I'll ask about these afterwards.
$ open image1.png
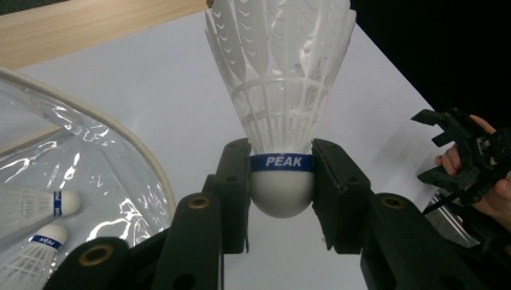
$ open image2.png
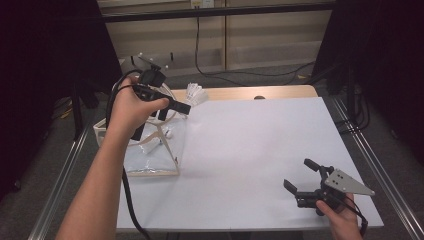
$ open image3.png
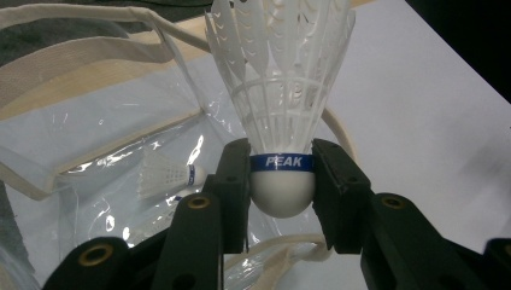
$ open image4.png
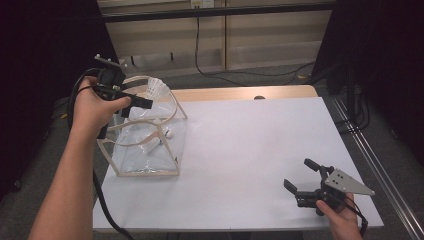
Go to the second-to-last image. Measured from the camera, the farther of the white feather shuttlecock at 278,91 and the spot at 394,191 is the spot at 394,191.
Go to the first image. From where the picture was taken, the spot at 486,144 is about 14.2 in away.
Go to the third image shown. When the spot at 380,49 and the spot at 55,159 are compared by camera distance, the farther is the spot at 380,49.
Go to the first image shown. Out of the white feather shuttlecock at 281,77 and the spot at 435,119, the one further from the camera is the spot at 435,119.
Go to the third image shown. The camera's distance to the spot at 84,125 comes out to 13.6 in.
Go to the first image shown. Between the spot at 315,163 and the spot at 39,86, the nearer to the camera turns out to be the spot at 315,163.
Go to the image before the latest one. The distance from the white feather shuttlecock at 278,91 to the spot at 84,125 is 13.6 in.
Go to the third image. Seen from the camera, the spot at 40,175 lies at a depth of 10.1 in.
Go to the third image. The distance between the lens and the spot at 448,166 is 17.0 in.
